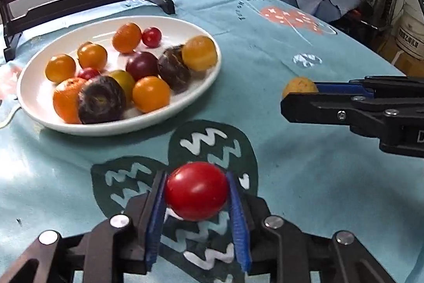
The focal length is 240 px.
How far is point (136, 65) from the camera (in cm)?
24.4
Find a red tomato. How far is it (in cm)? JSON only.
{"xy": [196, 191], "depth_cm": 10.2}
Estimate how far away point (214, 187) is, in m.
0.10
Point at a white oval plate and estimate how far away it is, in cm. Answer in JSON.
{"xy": [40, 87], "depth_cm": 25.7}
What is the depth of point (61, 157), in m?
0.20
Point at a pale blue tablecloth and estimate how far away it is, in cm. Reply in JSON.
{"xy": [332, 164], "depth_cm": 20.2}
